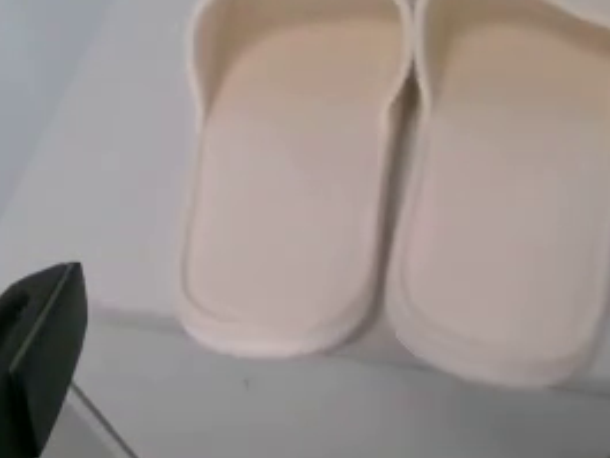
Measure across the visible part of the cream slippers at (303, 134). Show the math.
True span ~ 8.9 cm
Edges: (195, 124), (399, 144)
Apparent span = sqrt((399 - 195)**2 + (144 - 124)**2) = 205 px
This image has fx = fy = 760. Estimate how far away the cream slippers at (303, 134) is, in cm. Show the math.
Depth = focal length * true span / apparent span = 760 * 8.9 / 205 = 33.0 cm
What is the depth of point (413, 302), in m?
0.29
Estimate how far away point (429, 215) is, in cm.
30.3
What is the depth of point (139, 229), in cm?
31.6
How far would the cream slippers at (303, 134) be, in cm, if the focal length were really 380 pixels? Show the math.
Depth = focal length * true span / apparent span = 380 * 8.9 / 205 = 16.5 cm
